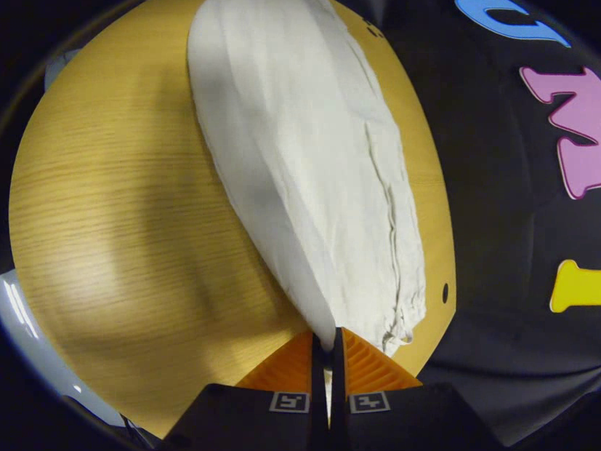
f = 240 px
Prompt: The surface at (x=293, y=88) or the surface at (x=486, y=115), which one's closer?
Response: The surface at (x=293, y=88)

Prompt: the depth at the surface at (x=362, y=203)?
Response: 24.4 cm

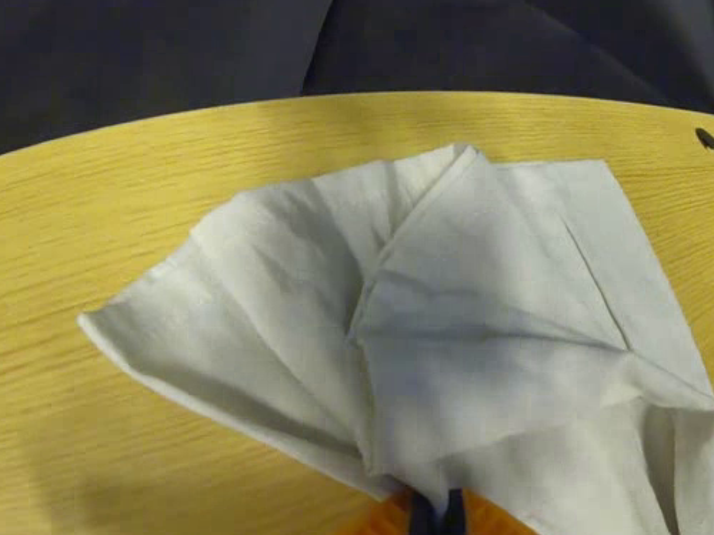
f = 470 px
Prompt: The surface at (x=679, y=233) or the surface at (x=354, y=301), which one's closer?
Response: The surface at (x=354, y=301)

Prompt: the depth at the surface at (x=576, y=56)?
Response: 46.4 cm

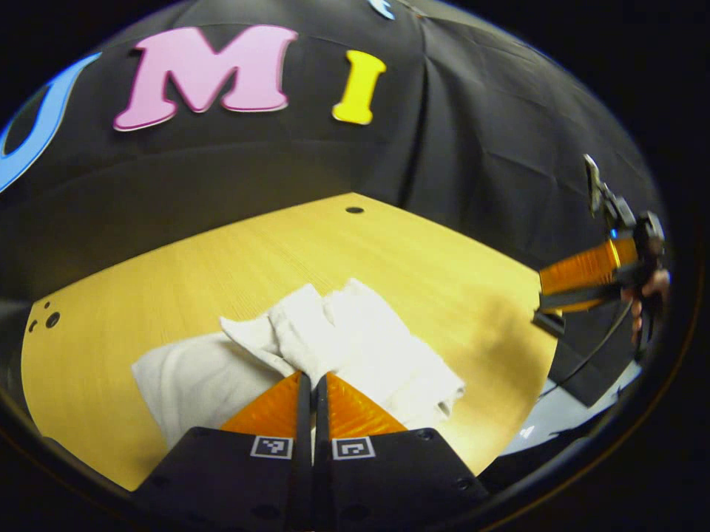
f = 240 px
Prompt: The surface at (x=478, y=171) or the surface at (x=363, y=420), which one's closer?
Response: The surface at (x=363, y=420)

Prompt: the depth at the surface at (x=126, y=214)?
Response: 29.5 cm

